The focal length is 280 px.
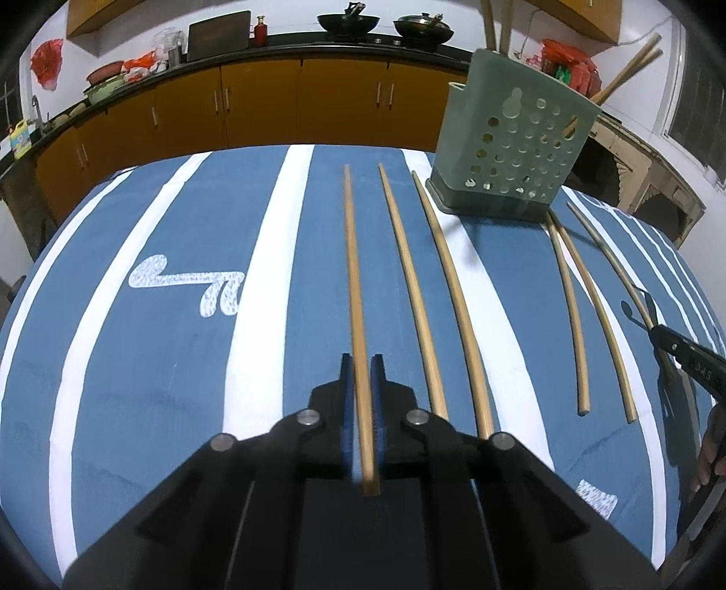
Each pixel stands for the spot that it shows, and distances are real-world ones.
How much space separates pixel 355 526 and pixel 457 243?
0.196 m

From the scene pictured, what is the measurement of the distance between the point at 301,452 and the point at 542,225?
30.0 cm

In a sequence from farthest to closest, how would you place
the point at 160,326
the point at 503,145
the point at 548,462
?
the point at 503,145 → the point at 160,326 → the point at 548,462

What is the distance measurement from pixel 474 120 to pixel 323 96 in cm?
120.5

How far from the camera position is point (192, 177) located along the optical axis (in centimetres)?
24.2

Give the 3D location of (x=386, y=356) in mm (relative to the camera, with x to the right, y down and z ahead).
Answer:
(12, 31, 139)

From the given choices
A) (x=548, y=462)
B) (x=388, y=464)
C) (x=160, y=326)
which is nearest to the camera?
(x=388, y=464)

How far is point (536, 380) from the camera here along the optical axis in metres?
0.134

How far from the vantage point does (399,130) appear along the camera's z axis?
1.196m

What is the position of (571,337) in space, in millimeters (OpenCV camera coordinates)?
(148, 30, 155)

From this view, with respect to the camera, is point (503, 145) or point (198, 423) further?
point (503, 145)

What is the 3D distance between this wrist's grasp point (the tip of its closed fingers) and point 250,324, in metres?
0.065

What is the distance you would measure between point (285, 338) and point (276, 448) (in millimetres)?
81

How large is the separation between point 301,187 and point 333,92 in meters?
1.147

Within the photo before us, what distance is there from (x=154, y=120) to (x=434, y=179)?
1575 mm

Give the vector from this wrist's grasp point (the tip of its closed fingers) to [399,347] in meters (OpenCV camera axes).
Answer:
(0.020, -0.008, 0.012)

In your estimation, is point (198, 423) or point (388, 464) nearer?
point (388, 464)

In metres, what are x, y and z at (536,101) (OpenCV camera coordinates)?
(0.131, -0.146, 0.139)

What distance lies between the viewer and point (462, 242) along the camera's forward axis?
20.6cm

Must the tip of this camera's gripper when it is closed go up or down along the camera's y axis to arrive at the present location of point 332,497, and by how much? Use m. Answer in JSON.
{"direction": "down", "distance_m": 0.049}

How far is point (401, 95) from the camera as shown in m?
1.047

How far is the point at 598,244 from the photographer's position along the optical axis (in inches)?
9.76

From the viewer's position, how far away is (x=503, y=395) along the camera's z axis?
12.8 cm

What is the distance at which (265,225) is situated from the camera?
0.196 m

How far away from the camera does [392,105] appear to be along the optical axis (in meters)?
1.089

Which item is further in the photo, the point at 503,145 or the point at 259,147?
the point at 259,147

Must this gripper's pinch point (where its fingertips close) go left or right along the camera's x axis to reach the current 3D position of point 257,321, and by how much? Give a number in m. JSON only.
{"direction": "left", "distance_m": 0.057}
